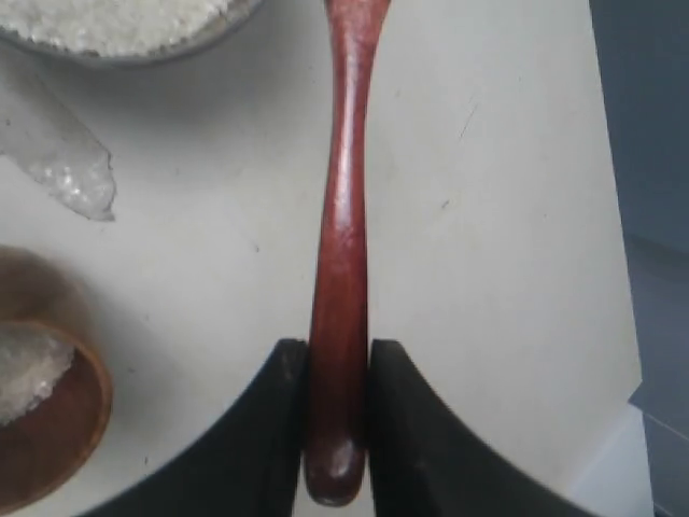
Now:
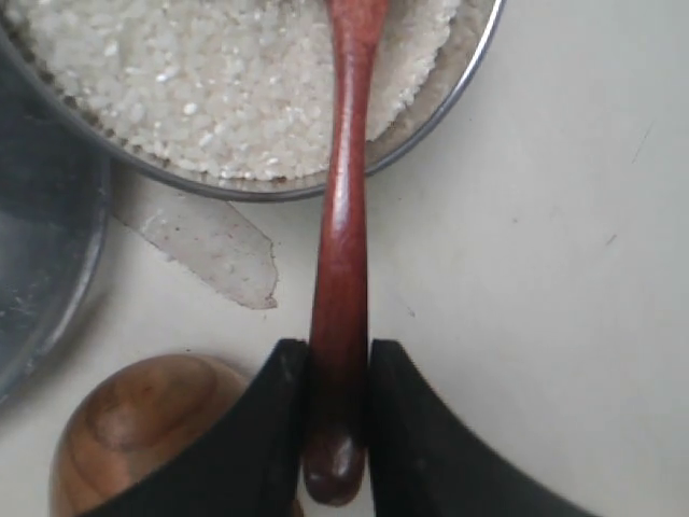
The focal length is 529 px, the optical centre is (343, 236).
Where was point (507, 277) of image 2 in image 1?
hidden
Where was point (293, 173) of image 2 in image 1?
[104, 50]
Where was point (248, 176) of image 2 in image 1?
[58, 44]
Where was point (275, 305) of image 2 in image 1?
[112, 219]
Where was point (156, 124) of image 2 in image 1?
out of view
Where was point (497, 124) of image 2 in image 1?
hidden
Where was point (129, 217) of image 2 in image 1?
out of view
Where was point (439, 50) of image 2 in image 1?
out of view
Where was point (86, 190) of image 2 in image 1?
out of view
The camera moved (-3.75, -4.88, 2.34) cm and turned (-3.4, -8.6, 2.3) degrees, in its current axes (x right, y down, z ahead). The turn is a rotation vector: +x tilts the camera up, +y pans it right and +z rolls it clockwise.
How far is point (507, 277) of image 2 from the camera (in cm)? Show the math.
Same point in image 1: hidden, so can't triangulate
Estimated depth ~ 28.9 cm
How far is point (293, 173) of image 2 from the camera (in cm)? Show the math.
Same point in image 1: (104, 50)
Lens distortion: small
Without the rotation = (104, 50) rotated by (3.4, 8.6, -2.3) degrees = (183, 33)
Shift in y = 33 - 173 = -140 px
Pixels from centre = 33 - 236 = -203 px
Depth = (focal length * move down - pixels from centre * move ahead) / shift = (529 * (-4.88) - (-203) * 2.34) / (-140) = (-2581.52 - (-475.02)) / (-140) = -2106.5 / (-140) = 15.0 cm
